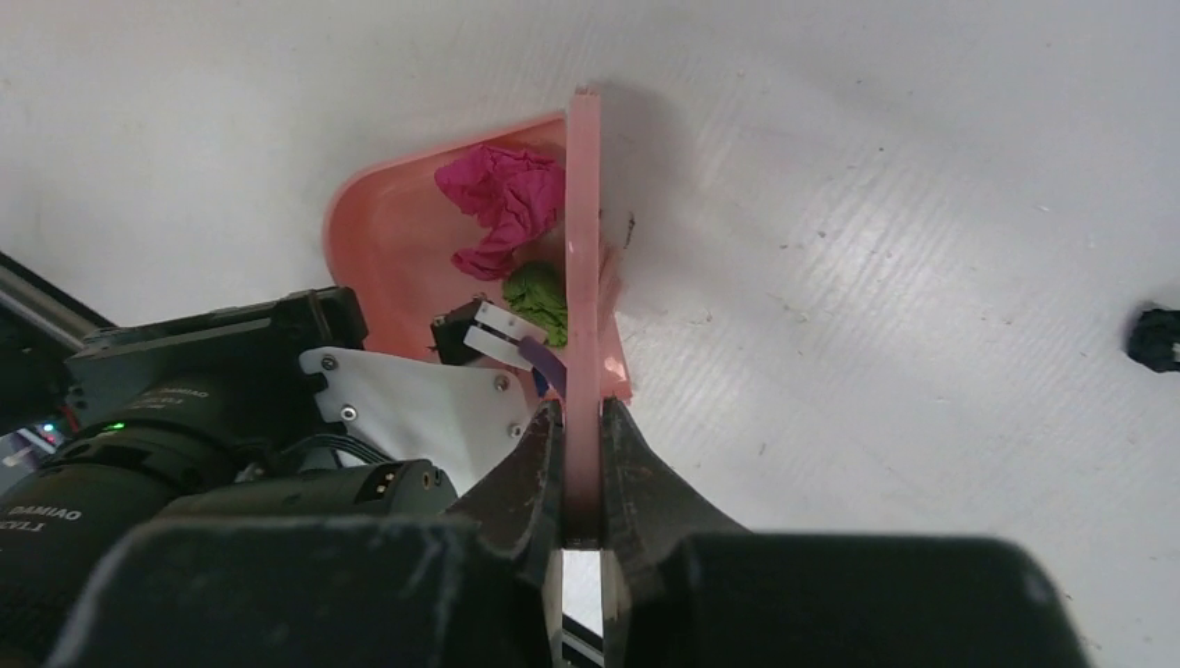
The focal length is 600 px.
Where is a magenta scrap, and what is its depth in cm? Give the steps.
Pixel: (501, 201)
Endpoints: (492, 145), (515, 251)
Size in the image = √((515 − 492)² + (251 − 145)²) = 108 px
Physical size ≈ 5.1 cm
Depth = focal length × physical size ÷ size in the image = 600 × 5.1 ÷ 108 = 28.3 cm
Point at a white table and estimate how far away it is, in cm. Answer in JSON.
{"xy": [903, 181], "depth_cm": 24.5}
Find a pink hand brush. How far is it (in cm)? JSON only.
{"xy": [583, 249], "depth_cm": 12.5}
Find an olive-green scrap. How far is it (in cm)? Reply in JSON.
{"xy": [540, 298], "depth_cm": 27.5}
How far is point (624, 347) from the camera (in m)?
0.306
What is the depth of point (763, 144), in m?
0.256
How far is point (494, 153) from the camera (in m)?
0.279
